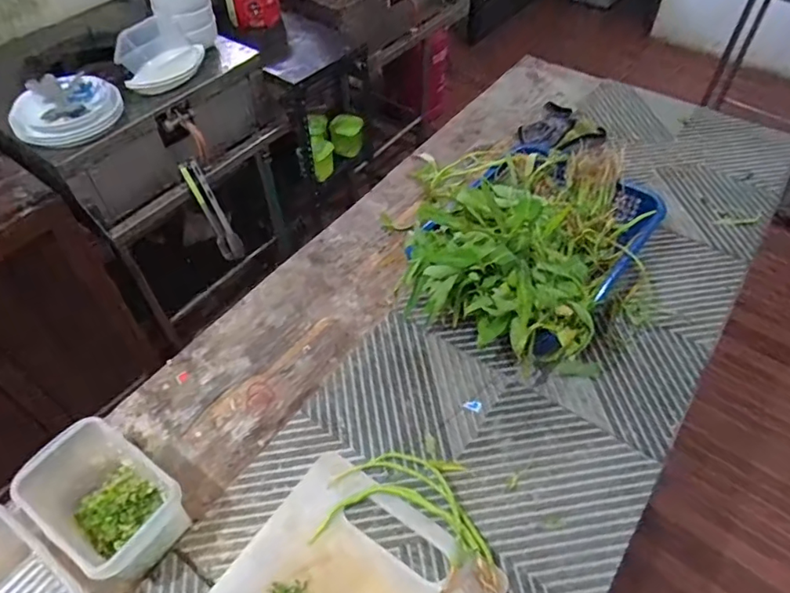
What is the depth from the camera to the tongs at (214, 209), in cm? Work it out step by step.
Edges: (188, 161), (237, 259)
Physical size parallel to the image plane: about 28.3 cm
Size in the image = sqrt((237 - 188)^2 + (259 - 161)^2) = 110 px
Focal length: about 550 px
Depth = focal length * physical size / size in the image = 550 * 28.3 / 110 = 141.5 cm
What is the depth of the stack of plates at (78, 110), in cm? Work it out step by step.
Edges: (8, 124), (122, 100)
Physical size parallel to the image plane: about 25.6 cm
Size in the image = sqrt((122 - 8)^2 + (124 - 100)^2) = 116 px
Depth = focal length * physical size / size in the image = 550 * 25.6 / 116 = 121.4 cm
